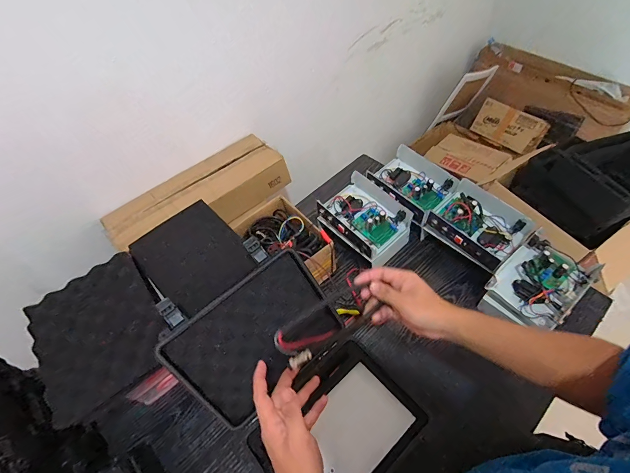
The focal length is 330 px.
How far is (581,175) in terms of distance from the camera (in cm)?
78.5

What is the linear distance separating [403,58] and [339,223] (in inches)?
49.73

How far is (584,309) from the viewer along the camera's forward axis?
0.723m

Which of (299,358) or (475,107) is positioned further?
(475,107)

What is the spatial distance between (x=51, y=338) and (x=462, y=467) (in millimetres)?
728

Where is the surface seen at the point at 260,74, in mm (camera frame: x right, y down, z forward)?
(-282, -848, 1814)

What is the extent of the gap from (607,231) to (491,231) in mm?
387

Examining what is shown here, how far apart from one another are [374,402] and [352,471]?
0.116 meters

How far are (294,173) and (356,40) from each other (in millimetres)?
819

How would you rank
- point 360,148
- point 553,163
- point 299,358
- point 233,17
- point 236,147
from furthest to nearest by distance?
1. point 360,148
2. point 233,17
3. point 236,147
4. point 553,163
5. point 299,358

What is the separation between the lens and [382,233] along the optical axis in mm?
829

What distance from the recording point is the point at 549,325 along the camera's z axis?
24.58 inches

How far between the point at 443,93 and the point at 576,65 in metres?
0.671

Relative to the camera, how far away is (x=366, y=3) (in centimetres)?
157.2

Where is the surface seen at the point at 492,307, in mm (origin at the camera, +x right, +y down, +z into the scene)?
(391, 156, 694)

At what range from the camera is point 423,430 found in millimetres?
557

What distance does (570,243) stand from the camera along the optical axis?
83.6 cm

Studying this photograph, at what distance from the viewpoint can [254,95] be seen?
1867 mm

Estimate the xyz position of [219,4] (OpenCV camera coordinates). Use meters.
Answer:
(-0.437, -1.074, 1.633)

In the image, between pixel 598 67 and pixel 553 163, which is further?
pixel 598 67

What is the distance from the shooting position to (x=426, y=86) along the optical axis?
1748 millimetres

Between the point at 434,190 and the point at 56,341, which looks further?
the point at 434,190

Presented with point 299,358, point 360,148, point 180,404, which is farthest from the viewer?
point 360,148
